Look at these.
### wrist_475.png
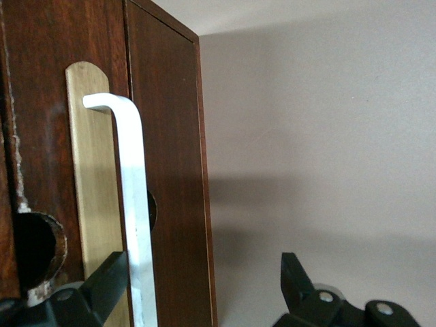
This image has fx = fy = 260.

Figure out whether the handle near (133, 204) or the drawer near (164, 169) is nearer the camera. the handle
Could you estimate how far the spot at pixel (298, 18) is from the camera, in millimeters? approximately 247mm
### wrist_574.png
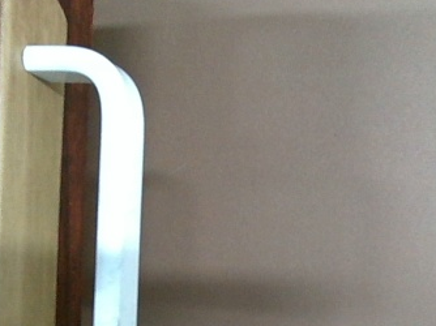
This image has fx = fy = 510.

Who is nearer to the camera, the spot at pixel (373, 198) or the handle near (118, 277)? the handle near (118, 277)
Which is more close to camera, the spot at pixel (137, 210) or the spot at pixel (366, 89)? the spot at pixel (137, 210)
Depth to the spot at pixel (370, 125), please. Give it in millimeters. approximately 268mm
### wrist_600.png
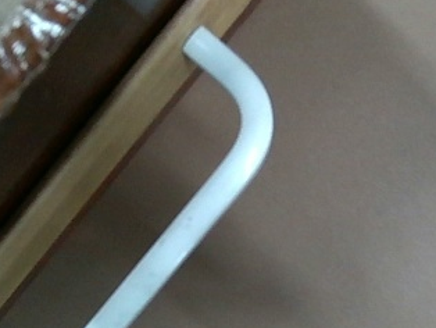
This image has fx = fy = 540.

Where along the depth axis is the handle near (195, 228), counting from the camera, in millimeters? approximately 119mm
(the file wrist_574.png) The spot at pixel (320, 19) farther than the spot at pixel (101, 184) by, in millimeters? approximately 147mm
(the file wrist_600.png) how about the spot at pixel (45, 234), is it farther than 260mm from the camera no
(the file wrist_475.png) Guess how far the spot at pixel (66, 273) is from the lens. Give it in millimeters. approximately 142mm
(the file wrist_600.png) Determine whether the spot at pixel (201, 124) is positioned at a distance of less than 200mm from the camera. no
